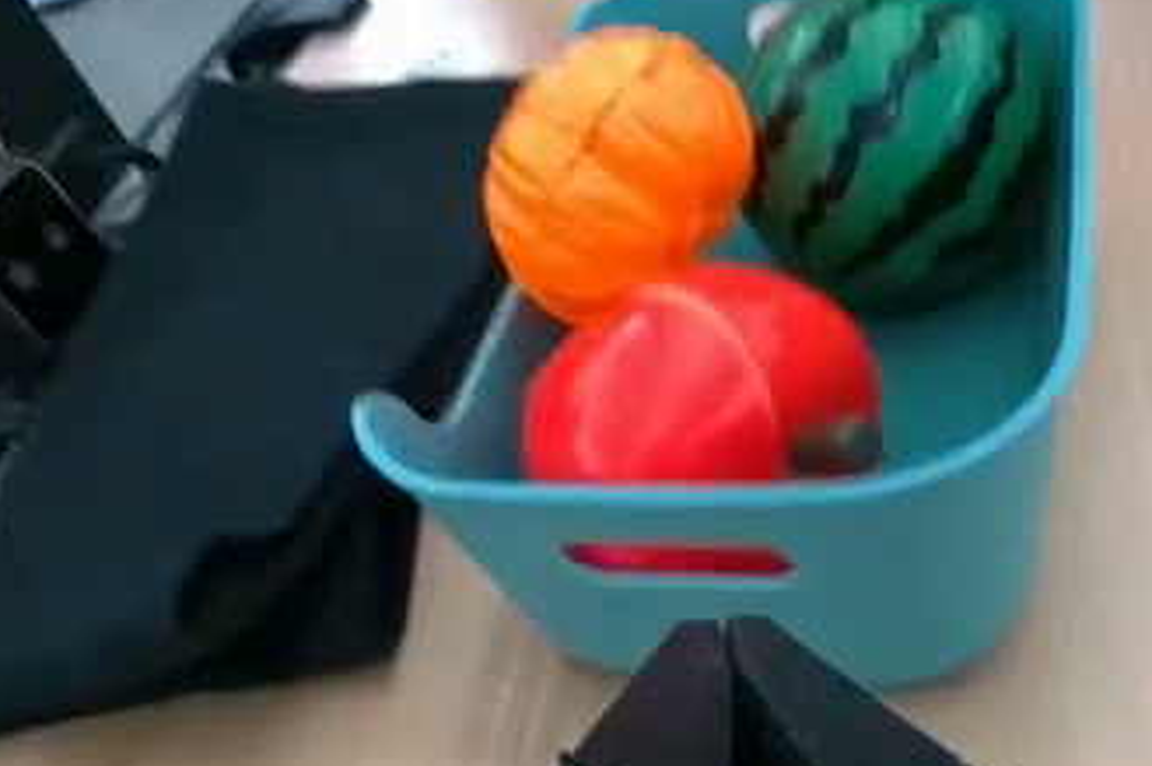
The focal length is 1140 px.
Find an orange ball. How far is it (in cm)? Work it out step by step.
Position in the image: (621, 138)
Edge pixels: (493, 223), (740, 99)
Size in the image = √((740 − 493)² + (223 − 99)²) = 276 px
Actual size ≈ 5.0 cm
Depth = focal length × actual size ÷ size in the image = 1140 × 5.0 ÷ 276 = 20.7 cm
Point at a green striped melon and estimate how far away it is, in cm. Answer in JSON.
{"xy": [894, 85], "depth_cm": 20.5}
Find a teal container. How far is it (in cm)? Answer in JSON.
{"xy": [908, 540], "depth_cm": 14.5}
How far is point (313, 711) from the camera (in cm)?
21.7
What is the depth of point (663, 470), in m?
0.16
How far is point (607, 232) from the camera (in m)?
0.20
